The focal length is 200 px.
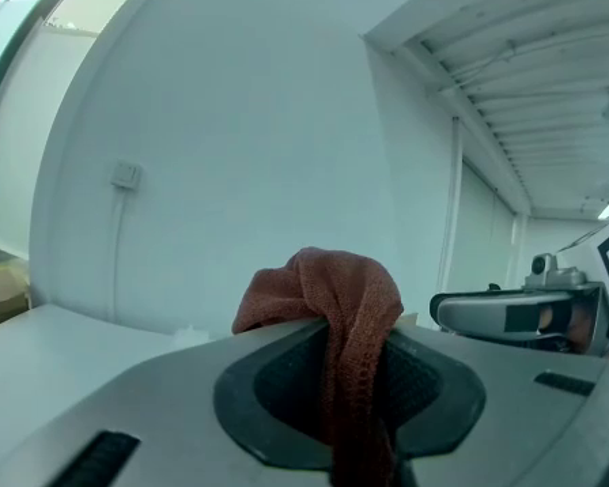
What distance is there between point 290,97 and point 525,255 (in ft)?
16.158

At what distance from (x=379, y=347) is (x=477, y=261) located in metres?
2.992

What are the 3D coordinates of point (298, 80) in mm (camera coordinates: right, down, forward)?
(-50, -710, 747)

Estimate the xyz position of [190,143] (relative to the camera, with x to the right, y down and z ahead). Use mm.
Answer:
(-411, -338, 642)

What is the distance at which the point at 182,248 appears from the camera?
692 millimetres

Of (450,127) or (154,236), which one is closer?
(154,236)

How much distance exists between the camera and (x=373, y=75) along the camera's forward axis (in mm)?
898

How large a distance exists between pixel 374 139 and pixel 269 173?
611mm

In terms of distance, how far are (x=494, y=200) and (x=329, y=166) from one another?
10.069 feet

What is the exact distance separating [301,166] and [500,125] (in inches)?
88.17

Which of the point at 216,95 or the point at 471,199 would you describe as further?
the point at 471,199

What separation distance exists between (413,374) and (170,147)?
83.9 cm

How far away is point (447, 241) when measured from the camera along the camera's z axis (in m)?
1.381

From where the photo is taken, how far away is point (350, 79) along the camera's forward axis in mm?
844

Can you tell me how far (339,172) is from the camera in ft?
2.960

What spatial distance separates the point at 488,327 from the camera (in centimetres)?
9.9

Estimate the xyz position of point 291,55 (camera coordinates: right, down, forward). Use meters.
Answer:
(-0.091, -0.835, 0.707)

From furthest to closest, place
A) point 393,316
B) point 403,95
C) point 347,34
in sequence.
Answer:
point 403,95, point 347,34, point 393,316

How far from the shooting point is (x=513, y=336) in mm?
88

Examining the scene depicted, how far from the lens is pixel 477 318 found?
10.4 cm

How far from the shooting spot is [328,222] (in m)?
0.919

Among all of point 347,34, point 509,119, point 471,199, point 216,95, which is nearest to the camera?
point 216,95

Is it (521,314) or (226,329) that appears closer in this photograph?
(521,314)
